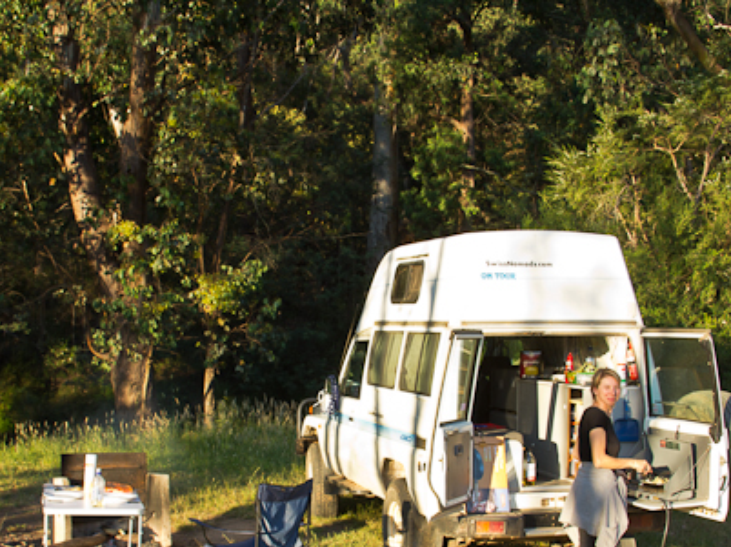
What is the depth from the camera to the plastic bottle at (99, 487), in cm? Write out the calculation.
Edge pixels: (99, 468), (96, 506)
True span across the line of sight ≈ 27.1 cm
Span in the image = √((99 − 96)² + (506 − 468)²) = 38 px
Focal length ≈ 910 px
Distance from the camera = focal length × true span / span in the image = 910 × 27.1 / 38 = 649.0 cm
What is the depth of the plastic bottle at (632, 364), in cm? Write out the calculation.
Edge pixels: (629, 339), (633, 383)
True span across the line of sight ≈ 37.9 cm
Span in the image = √((633 − 629)² + (383 − 339)²) = 44 px
Distance from the camera = focal length × true span / span in the image = 910 × 37.9 / 44 = 783.8 cm
